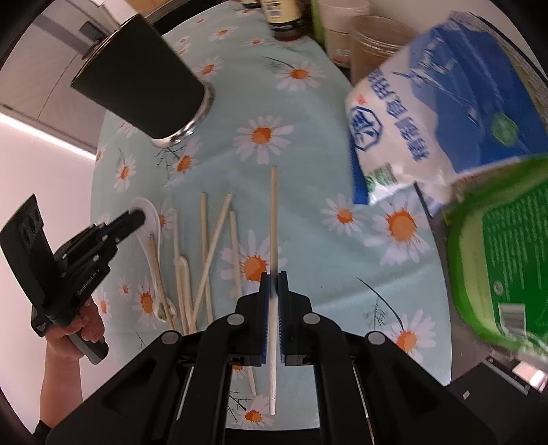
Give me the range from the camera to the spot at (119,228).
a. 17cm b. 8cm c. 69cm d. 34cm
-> a.
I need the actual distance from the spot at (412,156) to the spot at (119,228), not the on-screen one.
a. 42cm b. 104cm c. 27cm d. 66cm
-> c.
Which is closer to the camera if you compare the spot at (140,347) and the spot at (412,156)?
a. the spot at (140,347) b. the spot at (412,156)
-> b.
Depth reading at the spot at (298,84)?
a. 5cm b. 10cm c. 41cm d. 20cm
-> d.
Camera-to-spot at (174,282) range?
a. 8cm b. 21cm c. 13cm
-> b.
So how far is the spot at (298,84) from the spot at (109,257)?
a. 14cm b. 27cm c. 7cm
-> b.
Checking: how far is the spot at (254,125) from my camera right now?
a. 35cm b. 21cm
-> b.
